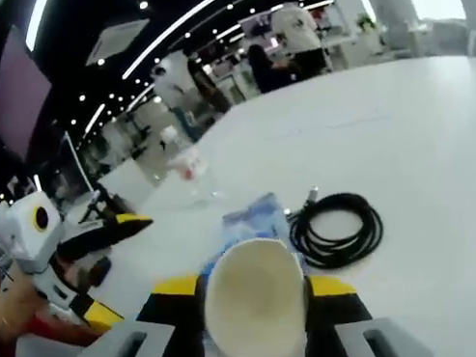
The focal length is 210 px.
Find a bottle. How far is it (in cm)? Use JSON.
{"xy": [184, 159], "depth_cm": 38.1}
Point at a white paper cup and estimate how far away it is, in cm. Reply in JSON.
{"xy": [255, 311], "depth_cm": 9.5}
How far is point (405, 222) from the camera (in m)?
0.189
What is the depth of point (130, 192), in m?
1.819
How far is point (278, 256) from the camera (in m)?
0.112
